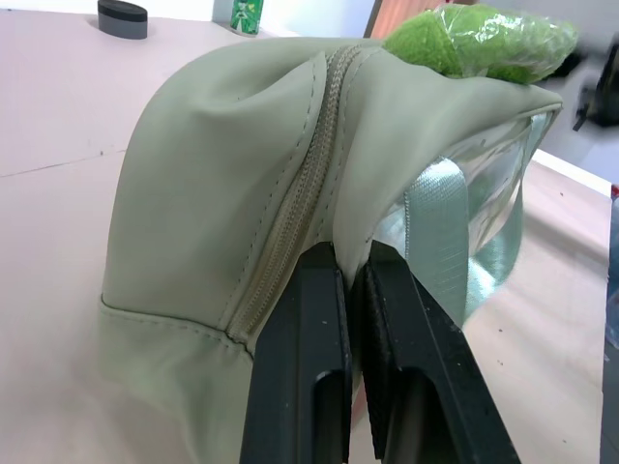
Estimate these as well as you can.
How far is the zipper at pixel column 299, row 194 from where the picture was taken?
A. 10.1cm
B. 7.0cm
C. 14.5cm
A
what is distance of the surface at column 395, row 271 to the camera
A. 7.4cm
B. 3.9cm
A
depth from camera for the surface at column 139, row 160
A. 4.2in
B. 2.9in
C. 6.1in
A
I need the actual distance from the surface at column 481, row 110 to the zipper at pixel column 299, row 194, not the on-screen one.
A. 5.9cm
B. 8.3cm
A
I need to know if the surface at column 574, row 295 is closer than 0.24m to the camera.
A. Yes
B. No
B
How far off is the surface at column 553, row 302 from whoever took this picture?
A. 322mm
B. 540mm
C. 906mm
A
